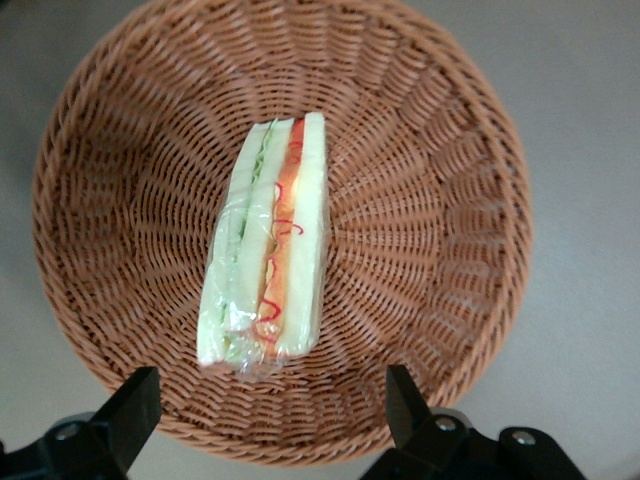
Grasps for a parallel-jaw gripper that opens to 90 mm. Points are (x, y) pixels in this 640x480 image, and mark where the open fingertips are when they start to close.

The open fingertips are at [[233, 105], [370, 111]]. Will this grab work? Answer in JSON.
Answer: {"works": false, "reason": "slips"}

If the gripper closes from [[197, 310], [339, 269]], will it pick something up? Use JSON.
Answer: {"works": true}

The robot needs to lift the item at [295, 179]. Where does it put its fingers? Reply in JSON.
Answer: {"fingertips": [[184, 293], [348, 276]]}

